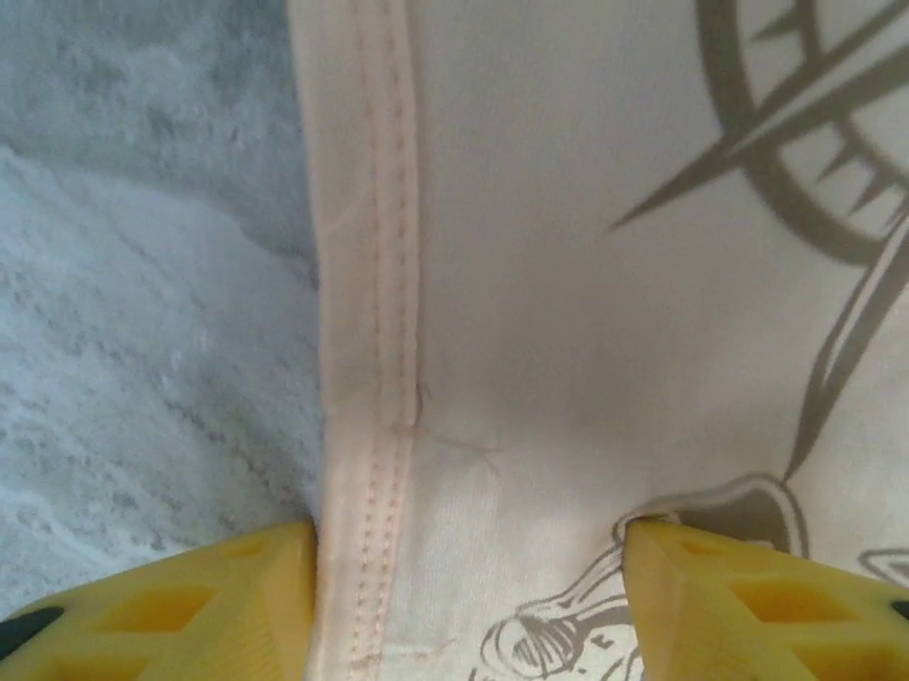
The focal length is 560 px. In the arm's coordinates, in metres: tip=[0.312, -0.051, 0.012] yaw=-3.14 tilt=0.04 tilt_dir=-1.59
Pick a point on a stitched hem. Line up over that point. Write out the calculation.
Stitched hem: pixel (371, 284)
Spot straight below the gripper: (469, 550)
Gap right in the picture: about -0.012 m
Gap up in the picture: about 0.048 m
Picture right, in the arm's axes = (cos(yaw), sin(yaw)) = (cos(-3.14), sin(-3.14)) = (-1.000, -0.002)
Picture up, in the arm's axes = (-sin(yaw), cos(yaw)) = (0.002, -1.000)
Move = gap right * picture right + gap up * picture up = -0.012 * (-1.000, -0.002) + 0.048 * (0.002, -1.000) = (0.012, -0.048) m
Goal = tip + move = (0.312, -0.051) + (0.012, -0.048) = (0.324, -0.099) m
Distance to move = sqrt(0.012^2 + (-0.048)^2) = 0.049 m
Lined up already (within 0.02 m)? 0.049 >= 0.02, so no
